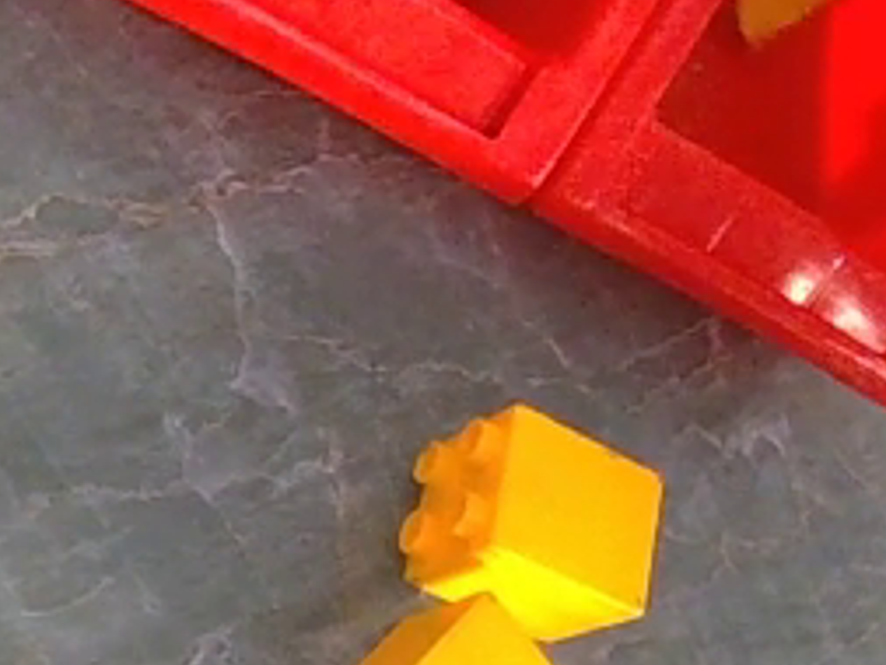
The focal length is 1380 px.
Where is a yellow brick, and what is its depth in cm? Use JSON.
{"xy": [534, 516], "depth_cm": 26.6}
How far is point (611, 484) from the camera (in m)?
0.279
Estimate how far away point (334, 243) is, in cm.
29.7
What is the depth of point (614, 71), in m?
0.280
